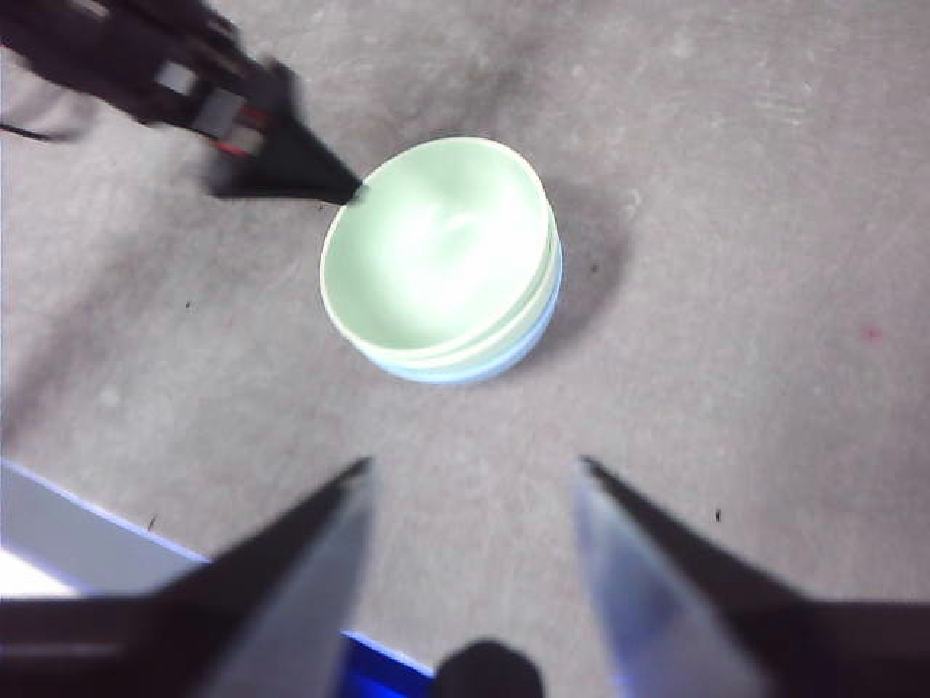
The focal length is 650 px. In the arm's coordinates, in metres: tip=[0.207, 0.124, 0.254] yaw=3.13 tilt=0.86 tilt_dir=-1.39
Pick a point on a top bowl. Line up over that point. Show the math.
Top bowl: pixel (430, 261)
Going straight down, the gripper lands at: (571, 603)
Gap right in the picture ≈ -0.075 m
Gap up in the picture ≈ 0.205 m
Picture right, in the arm's axes = (cos(yaw), sin(yaw)) = (cos(3.13), sin(3.13)) = (-1.000, 0.012)
Picture up, in the arm's axes = (-sin(yaw), cos(yaw)) = (-0.012, -1.000)
Move = gap right · picture right + gap up · picture up = -0.075 · (-1.000, 0.012) + 0.205 · (-0.012, -1.000) = (0.073, -0.206) m
New position = tip + move = (0.207, 0.124) + (0.073, -0.206) = (0.280, -0.082) m
Length of the move = √(0.073² + (-0.206)²) = 0.219 m
Lined up already (within 0.02 m)? 0.219 ≥ 0.02, so no
